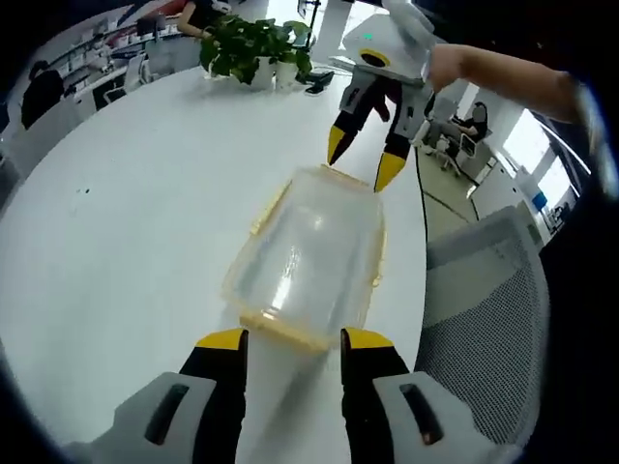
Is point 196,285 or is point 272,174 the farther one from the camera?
Point 272,174.
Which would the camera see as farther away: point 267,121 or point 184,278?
Point 267,121.
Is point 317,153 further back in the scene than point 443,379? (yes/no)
Yes.
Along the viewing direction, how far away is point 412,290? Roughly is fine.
About 0.25 m.
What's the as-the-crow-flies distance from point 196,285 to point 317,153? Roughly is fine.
About 0.31 m.
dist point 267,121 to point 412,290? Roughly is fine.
About 0.45 m.
